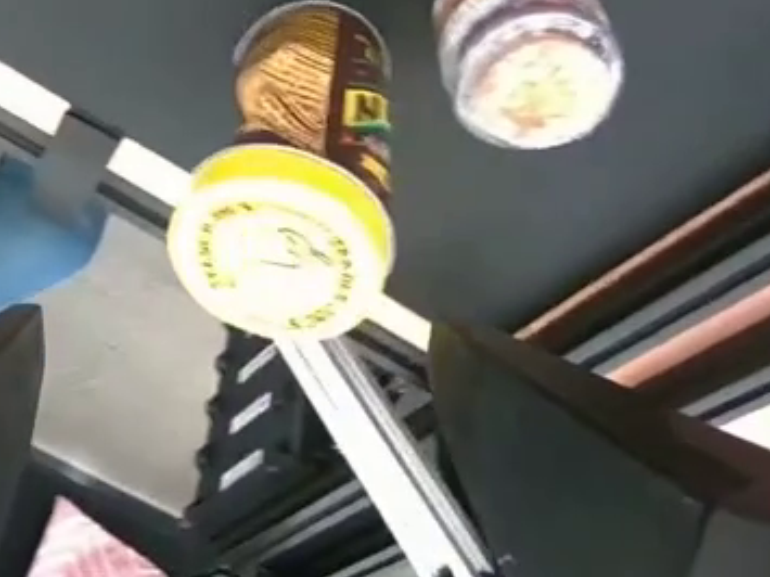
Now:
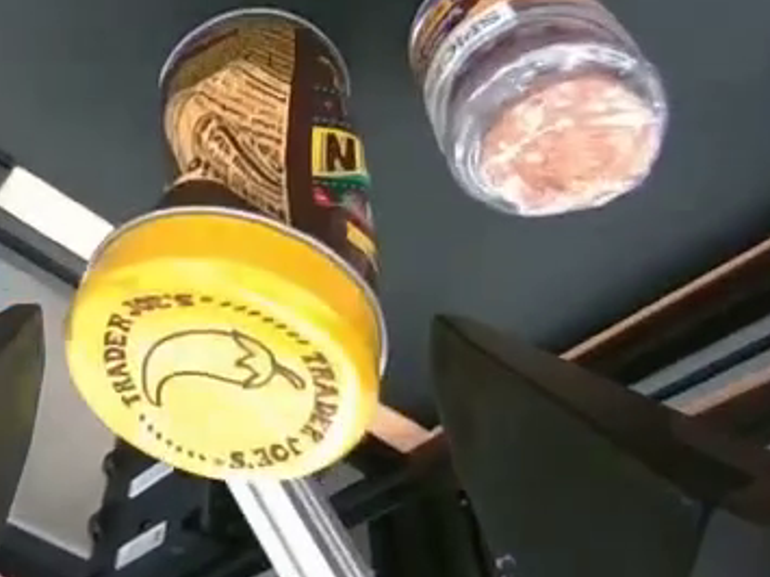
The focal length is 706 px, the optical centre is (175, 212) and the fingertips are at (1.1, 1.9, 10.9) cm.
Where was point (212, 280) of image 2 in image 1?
[268, 193]
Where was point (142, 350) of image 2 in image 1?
[221, 246]
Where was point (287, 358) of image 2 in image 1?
[319, 245]
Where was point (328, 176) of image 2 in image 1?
[356, 125]
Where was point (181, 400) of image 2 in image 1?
[249, 281]
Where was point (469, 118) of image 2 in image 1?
[466, 73]
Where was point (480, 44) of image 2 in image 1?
[477, 16]
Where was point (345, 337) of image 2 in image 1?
[363, 234]
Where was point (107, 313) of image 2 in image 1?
[198, 221]
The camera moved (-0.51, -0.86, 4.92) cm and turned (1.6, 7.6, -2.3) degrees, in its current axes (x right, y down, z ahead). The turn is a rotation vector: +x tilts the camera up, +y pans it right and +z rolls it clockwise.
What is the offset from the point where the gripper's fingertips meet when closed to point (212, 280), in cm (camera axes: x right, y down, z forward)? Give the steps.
Same point in image 1: (268, 193)
Lens distortion: small
Corrected for the turn = (268, 193) rotated by (-1.6, -7.6, 2.3) degrees = (174, 215)
Parallax in y = 215 - 280 = -65 px
Pixels from centre = 215 - 212 = 3 px
Depth = (focal length · move down - pixels from centre · move ahead) / parallax = (706 · (-0.86) - 3 · 4.92) / (-65) = (-607.16 - 14.76) / (-65) = -621.92 / (-65) = 9.6 cm
Right of the camera = (x - centre x) · depth / focal length = (212 - 175) · 9.6 / 706 = 0.5 cm
Down from the camera = (y - centre y) · depth / focal length = (280 - 212) · 9.6 / 706 = 0.9 cm
Offset = (right, down, depth) - fingertips = (0.5, 0.9, 9.6) - (1.1, 1.9, 10.9) = (-0.6, -1.0, -1.3) cm
Would closing now pinch that exact spot? maybe
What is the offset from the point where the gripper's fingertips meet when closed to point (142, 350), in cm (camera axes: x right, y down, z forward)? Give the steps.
Same point in image 1: (221, 246)
Lens distortion: small
Corrected for the turn = (221, 246) rotated by (-1.6, -7.6, 2.3) degrees = (125, 266)
Parallax in y = 266 - 350 = -84 px
Pixels from centre = 266 - 212 = 54 px
Depth = (focal length · move down - pixels from centre · move ahead) / parallax = (706 · (-0.86) - 54 · 4.92) / (-84) = (-607.16 - 265.68) / (-84) = -872.84 / (-84) = 10.4 cm
Right of the camera = (x - centre x) · depth / focal length = (142 - 175) · 10.4 / 706 = -0.5 cm
Down from the camera = (y - centre y) · depth / focal length = (350 - 212) · 10.4 / 706 = 2.0 cm
Offset = (right, down, depth) - fingertips = (-0.5, 2.0, 10.4) - (1.1, 1.9, 10.9) = (-1.6, 0.1, -0.5) cm
Would closing now pinch that exact spot? yes
